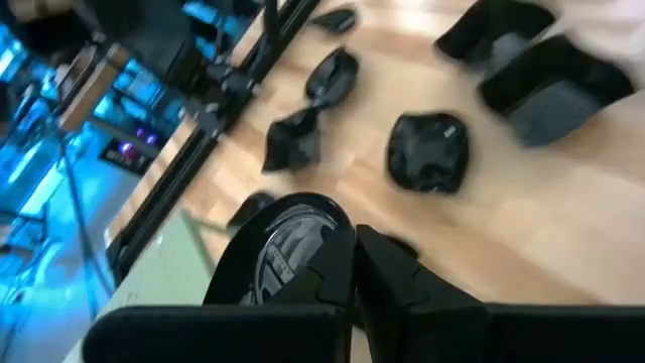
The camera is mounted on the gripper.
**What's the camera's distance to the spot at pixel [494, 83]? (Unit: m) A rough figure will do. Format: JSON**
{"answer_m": 0.30}

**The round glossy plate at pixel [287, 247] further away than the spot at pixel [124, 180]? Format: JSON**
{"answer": false}

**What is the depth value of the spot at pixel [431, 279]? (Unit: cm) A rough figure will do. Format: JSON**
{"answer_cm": 7}

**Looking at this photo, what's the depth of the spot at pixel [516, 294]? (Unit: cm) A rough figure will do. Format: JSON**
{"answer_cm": 25}

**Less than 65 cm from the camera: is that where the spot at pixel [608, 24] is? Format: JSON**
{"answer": true}

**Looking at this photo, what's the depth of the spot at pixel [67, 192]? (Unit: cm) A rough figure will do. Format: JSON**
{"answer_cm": 404}

